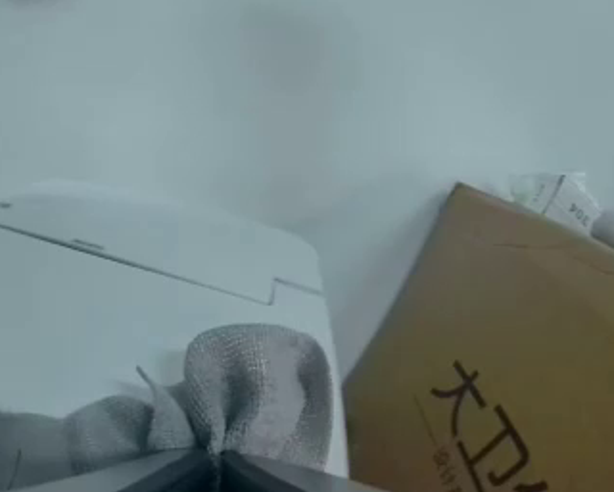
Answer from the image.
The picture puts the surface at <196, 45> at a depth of 16 inches.
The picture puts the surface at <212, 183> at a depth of 19 inches.
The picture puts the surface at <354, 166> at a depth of 20 inches.
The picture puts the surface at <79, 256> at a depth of 8 inches.
